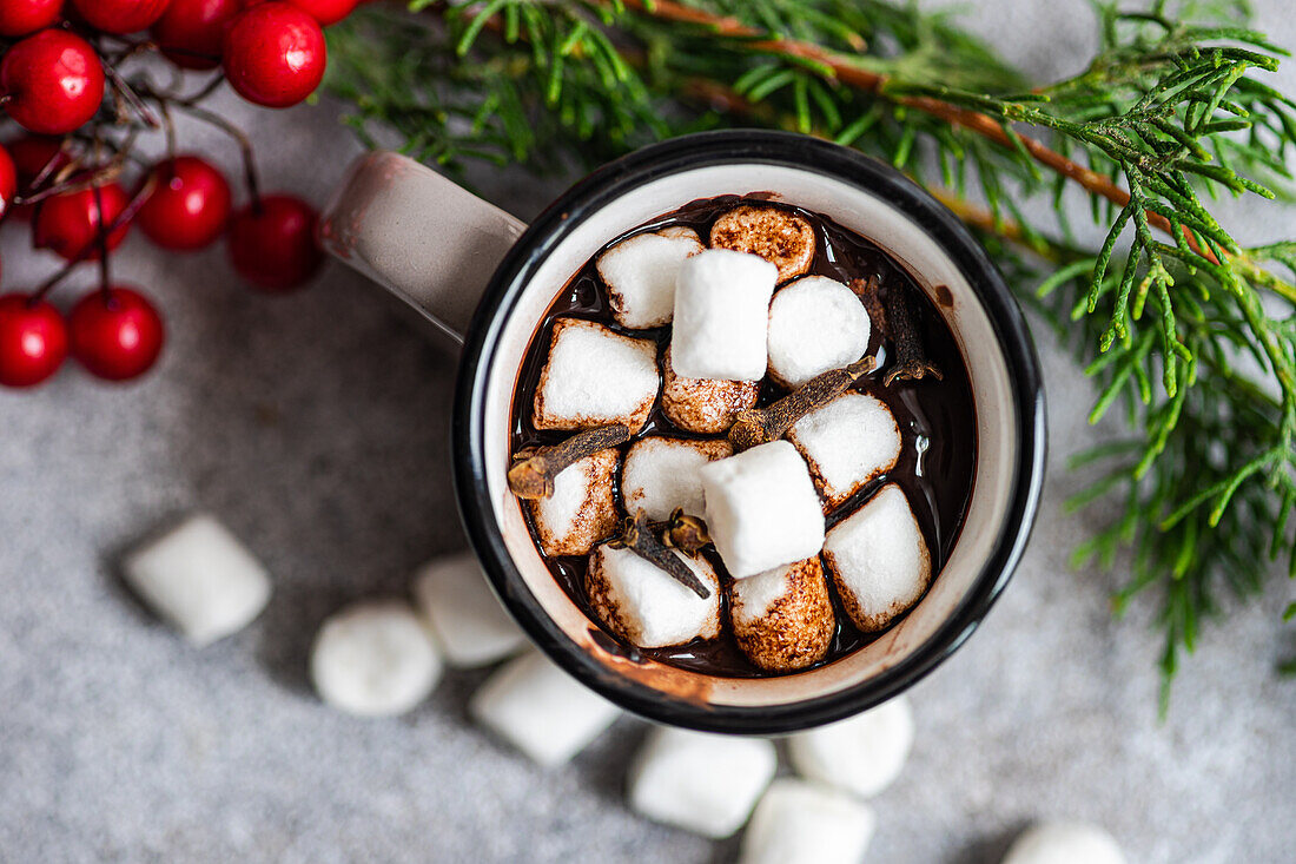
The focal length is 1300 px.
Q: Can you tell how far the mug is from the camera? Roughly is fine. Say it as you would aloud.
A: Fifteen centimetres
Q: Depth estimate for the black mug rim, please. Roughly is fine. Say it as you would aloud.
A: Sixteen centimetres
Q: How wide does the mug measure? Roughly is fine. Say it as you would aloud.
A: Seven centimetres
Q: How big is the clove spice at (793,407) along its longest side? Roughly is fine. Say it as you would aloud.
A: Two centimetres
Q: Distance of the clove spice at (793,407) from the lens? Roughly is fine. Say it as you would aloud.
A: Seventeen centimetres
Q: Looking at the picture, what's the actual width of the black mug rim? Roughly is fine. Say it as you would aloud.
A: Seven centimetres
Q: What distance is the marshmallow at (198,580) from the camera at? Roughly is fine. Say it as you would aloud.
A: Twenty-one centimetres
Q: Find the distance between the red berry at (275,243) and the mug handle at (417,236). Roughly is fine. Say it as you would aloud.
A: Six centimetres
